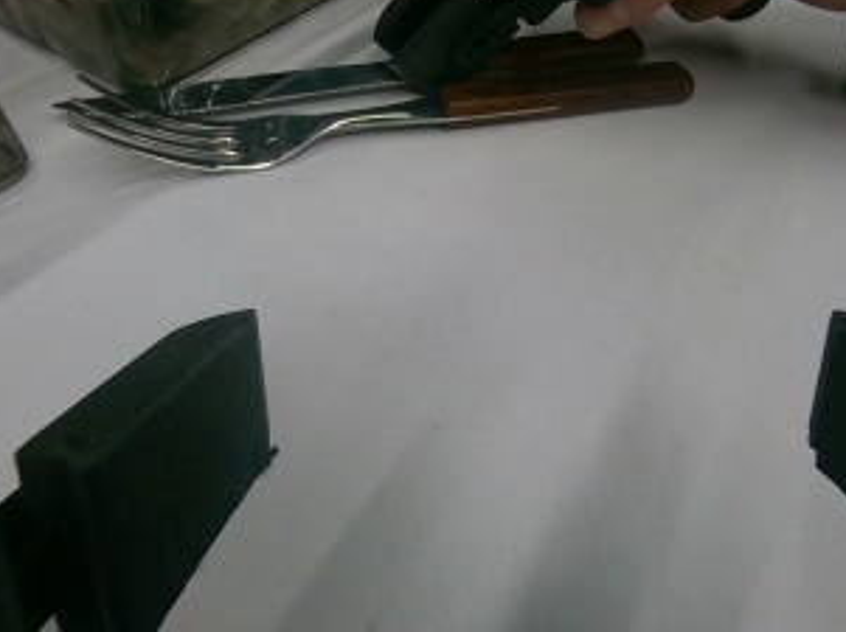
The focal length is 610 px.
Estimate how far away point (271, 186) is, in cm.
17.5
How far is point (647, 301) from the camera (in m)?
0.166
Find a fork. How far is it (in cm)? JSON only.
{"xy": [254, 144], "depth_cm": 18.0}
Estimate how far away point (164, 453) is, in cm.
6.4
